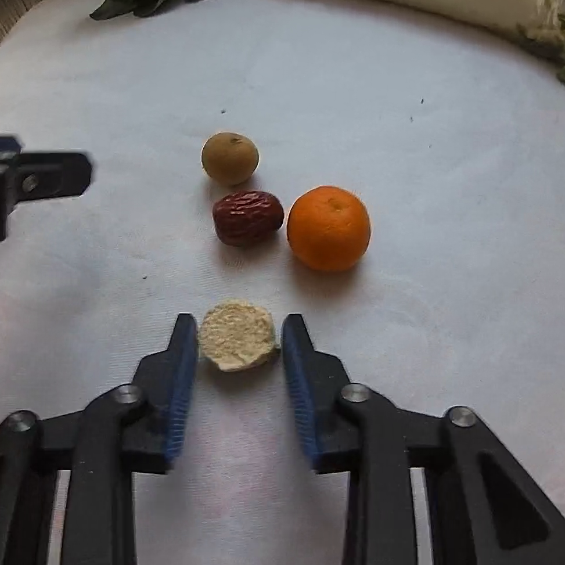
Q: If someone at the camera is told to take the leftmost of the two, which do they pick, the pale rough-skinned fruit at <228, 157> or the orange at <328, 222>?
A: the pale rough-skinned fruit
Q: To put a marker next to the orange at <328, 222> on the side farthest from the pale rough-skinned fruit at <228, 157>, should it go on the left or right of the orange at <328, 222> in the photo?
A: right
